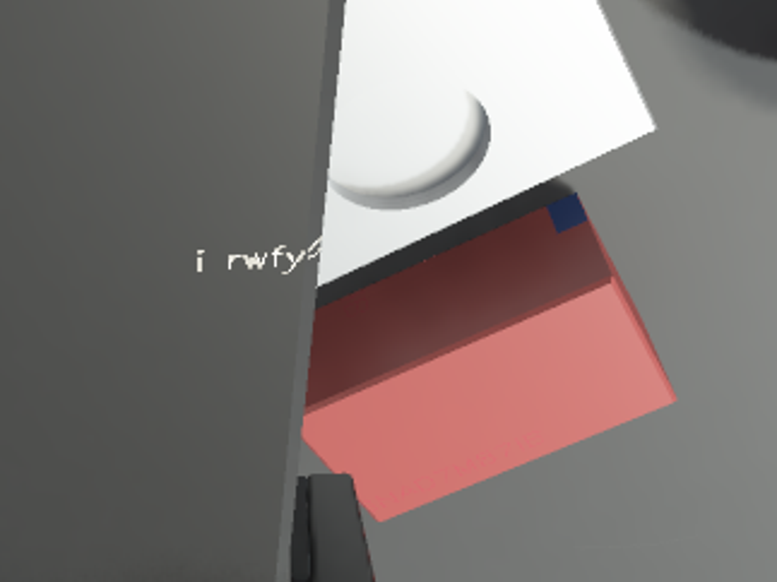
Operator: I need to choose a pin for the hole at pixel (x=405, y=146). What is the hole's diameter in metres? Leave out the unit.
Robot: 0.03
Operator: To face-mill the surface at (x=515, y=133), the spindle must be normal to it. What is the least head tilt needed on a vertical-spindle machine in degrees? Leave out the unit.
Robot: 0
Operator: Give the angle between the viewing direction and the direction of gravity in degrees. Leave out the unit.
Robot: 49
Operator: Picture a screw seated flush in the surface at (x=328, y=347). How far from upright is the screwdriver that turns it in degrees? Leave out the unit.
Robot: 90
